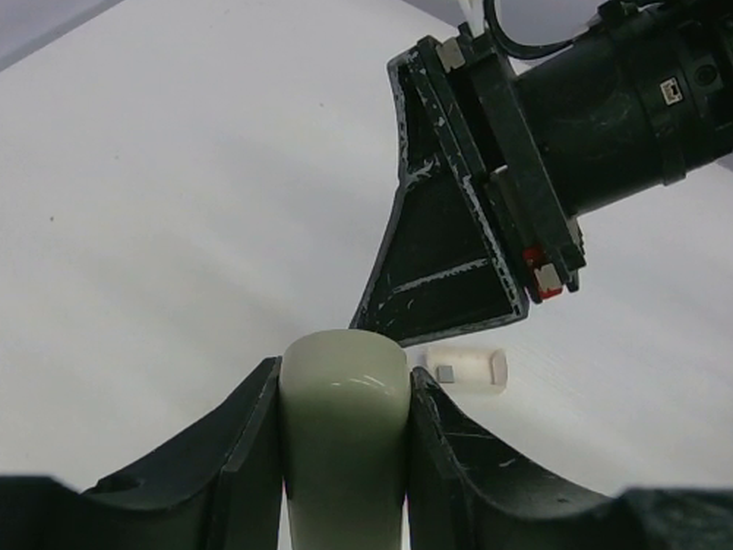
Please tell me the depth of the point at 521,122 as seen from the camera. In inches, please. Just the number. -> 7.3
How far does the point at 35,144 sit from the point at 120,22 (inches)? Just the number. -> 6.9
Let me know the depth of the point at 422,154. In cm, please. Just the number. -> 20.9
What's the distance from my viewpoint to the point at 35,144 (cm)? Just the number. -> 47.1
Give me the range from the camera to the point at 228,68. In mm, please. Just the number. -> 553
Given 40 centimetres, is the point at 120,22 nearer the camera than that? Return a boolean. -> false
